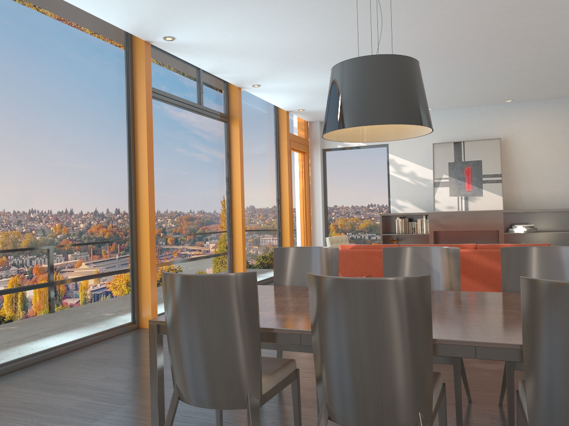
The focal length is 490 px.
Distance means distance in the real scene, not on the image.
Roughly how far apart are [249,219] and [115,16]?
4.09 m

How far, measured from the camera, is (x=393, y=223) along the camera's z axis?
9.78 m

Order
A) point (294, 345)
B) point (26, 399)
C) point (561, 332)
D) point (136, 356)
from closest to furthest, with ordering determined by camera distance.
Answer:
point (561, 332), point (294, 345), point (26, 399), point (136, 356)

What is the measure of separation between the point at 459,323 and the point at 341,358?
606 millimetres

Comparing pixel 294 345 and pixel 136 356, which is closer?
pixel 294 345

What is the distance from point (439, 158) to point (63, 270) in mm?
7170

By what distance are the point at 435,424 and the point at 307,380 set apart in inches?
41.3

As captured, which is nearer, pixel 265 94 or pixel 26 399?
pixel 26 399

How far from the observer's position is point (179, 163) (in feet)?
20.6

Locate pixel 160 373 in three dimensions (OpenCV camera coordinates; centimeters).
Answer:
(-60, 80, 237)

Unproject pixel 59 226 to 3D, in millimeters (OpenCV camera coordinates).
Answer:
(-2042, 157, 4467)

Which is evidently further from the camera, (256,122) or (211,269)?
(256,122)

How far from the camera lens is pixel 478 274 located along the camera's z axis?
4.85 meters

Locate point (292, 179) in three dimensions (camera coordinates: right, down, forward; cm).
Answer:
(16, -58, 975)

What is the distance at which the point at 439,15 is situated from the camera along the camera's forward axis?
16.2ft

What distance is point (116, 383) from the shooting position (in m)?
3.59

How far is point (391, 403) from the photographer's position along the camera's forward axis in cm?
179

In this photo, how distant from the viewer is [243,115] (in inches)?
316

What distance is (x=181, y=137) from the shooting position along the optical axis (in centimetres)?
634

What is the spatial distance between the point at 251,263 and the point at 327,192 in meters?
3.07

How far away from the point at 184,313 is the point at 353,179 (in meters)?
8.53

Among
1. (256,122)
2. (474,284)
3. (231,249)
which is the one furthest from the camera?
(256,122)

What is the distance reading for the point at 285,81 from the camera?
719cm
